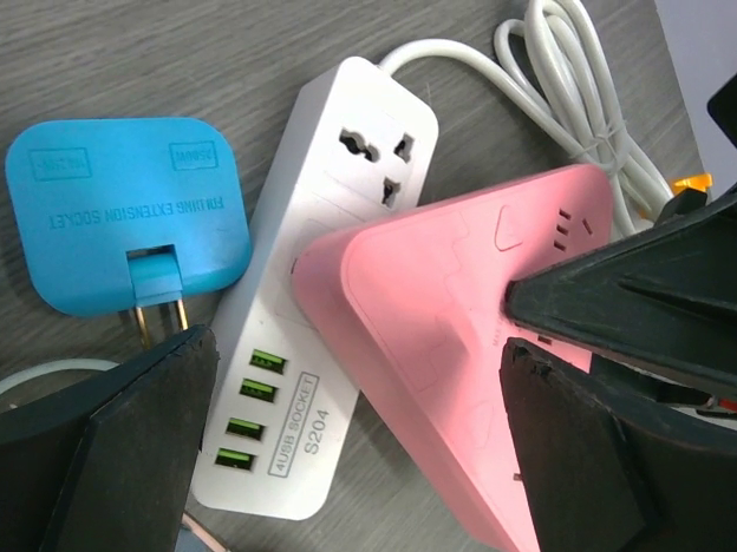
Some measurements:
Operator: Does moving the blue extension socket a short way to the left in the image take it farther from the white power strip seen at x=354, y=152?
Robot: Yes.
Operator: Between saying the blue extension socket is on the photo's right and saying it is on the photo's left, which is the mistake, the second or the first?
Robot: The first.
